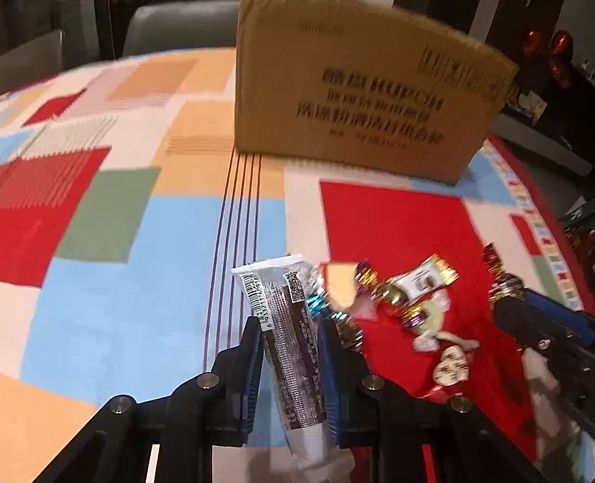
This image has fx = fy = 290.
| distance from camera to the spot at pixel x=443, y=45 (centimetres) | 17 |
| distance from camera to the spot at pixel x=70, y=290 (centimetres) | 16 |
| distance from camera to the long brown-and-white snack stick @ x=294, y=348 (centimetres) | 11 |
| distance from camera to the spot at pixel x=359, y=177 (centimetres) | 27 |
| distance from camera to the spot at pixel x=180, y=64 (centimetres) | 42 |
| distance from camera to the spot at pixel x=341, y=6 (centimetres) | 15 |
